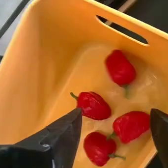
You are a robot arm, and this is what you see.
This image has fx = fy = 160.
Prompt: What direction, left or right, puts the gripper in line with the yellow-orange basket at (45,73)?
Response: Left

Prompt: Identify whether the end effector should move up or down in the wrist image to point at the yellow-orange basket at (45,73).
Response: Up

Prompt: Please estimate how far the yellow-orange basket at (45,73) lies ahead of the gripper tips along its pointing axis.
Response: About 7.3 cm

